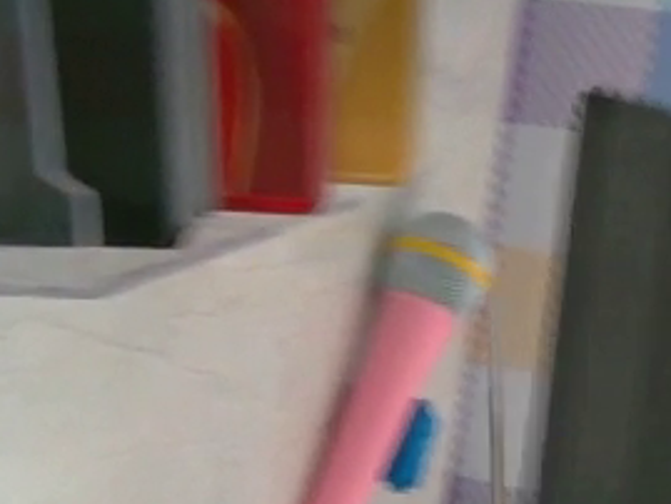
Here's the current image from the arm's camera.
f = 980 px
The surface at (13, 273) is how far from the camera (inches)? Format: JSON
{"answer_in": 10}
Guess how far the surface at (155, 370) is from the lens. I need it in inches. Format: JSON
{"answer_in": 13}
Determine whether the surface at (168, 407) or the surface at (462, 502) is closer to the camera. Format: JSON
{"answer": "surface at (168, 407)"}
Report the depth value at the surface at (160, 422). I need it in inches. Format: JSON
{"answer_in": 13}
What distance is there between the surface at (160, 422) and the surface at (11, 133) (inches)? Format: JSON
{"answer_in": 6}
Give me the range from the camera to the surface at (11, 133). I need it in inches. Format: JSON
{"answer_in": 8}
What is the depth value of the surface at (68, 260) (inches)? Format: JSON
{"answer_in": 11}
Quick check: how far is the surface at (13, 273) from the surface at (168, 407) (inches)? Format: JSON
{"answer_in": 3}
